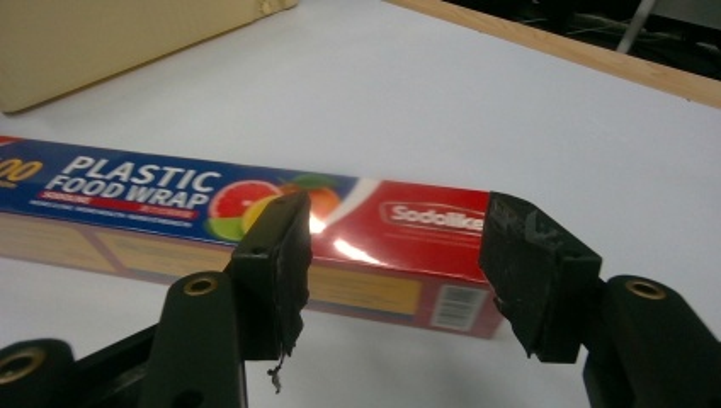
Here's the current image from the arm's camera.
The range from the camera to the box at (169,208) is 7 in.
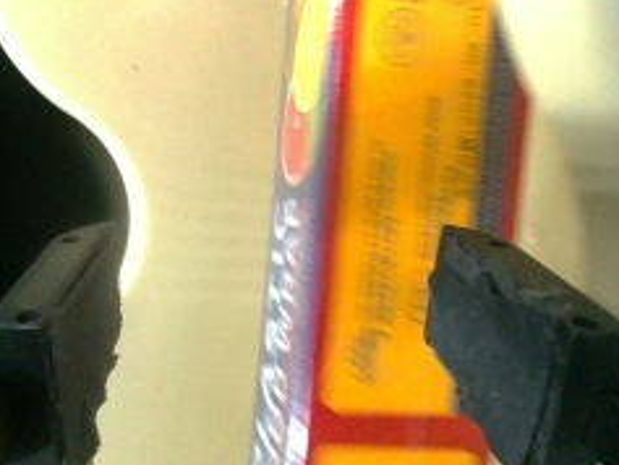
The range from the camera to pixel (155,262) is 9 in.
